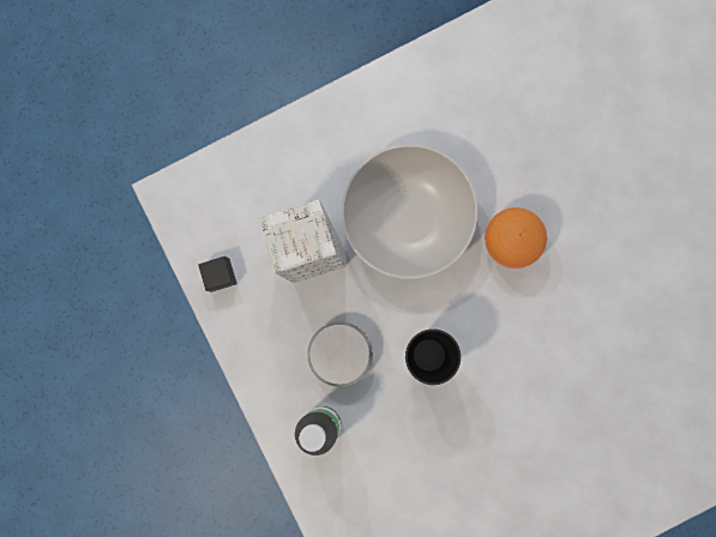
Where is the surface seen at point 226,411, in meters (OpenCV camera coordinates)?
(-0.307, 0.333, 1.927)

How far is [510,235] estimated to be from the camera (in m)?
1.044

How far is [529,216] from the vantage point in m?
1.053

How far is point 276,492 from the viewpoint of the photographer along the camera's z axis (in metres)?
1.907

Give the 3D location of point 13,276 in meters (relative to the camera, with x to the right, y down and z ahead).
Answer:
(-0.820, 0.019, 1.976)

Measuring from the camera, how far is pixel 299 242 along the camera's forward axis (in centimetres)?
94.9

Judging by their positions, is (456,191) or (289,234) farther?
(456,191)

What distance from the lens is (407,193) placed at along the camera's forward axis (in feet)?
3.685

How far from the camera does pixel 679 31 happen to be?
1130mm

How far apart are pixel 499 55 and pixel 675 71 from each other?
23.9 cm

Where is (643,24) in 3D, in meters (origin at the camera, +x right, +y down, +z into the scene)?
(0.390, -0.334, 1.133)

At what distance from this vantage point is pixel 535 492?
3.567ft

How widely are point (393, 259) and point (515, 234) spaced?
0.165m

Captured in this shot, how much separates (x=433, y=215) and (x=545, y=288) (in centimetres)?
17.8

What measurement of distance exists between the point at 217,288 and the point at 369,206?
23.1 cm

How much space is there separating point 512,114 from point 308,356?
429mm

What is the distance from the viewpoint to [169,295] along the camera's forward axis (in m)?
1.956

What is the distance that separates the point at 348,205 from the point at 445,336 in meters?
0.217

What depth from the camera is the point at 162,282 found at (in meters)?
1.959
